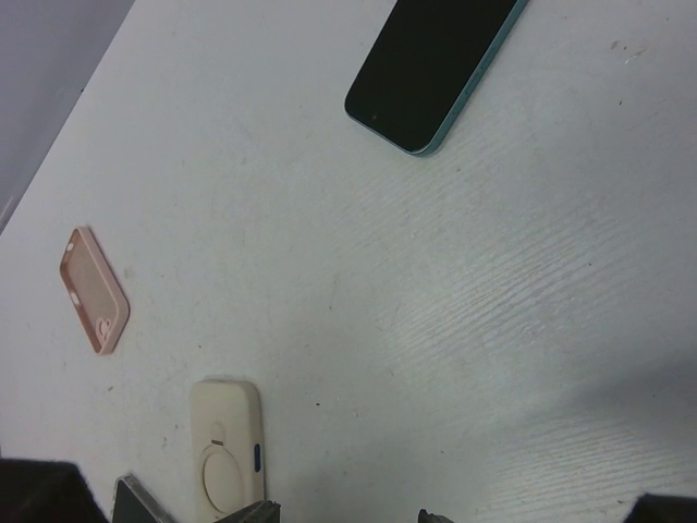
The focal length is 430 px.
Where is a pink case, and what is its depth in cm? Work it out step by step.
Location: (100, 304)
Edges: (69, 239), (117, 340)
Span in pixels = √((117 - 69)² + (340 - 239)²) = 112 px
Physical span ≈ 12.9 cm
Depth = focal length · physical span / span in pixels = 430 · 12.9 / 112 = 49.5 cm
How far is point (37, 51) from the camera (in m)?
0.451
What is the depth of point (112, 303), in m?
0.451
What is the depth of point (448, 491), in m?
0.245
